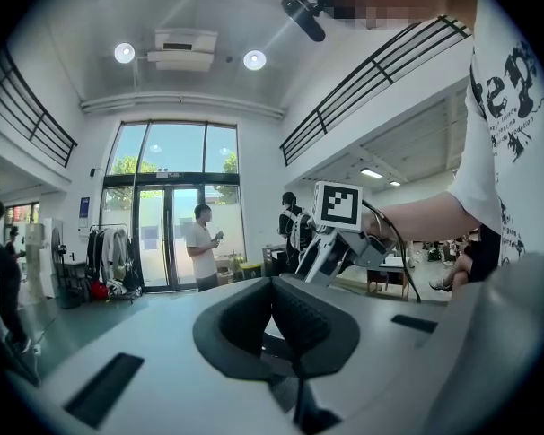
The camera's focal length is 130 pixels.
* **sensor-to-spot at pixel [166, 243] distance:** 285 centimeters
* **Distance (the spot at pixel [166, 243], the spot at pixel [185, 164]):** 219 centimeters
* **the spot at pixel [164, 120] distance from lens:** 302 centimeters
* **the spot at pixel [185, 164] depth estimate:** 326 centimeters
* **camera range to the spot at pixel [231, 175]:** 373 centimeters
